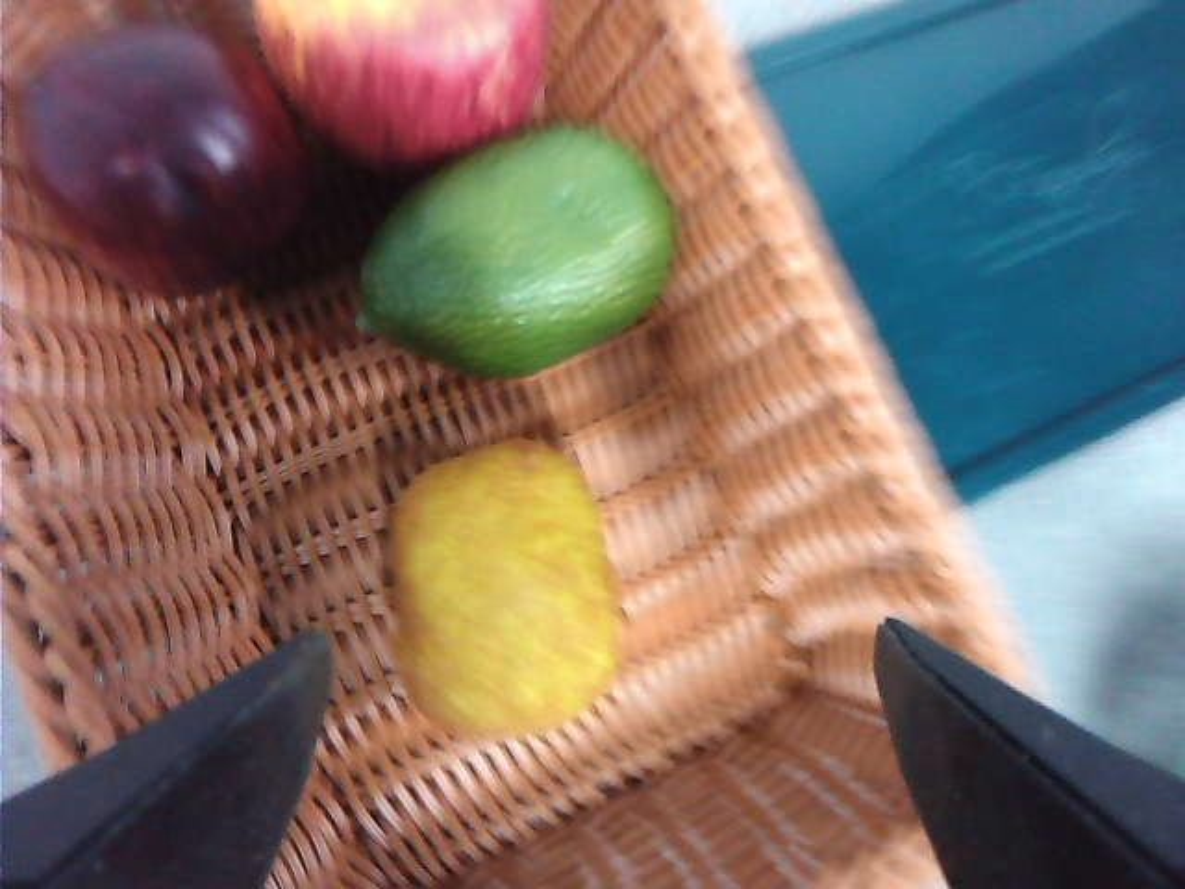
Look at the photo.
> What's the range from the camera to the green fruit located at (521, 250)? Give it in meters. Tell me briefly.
The depth of the green fruit located at (521, 250) is 0.198m.
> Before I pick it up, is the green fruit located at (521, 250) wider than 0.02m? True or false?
true
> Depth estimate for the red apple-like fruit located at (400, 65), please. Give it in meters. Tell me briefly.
Along the camera's viewing axis, the red apple-like fruit located at (400, 65) is 0.189m out.
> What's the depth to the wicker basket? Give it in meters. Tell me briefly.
The wicker basket has a depth from the camera of 0.237m.
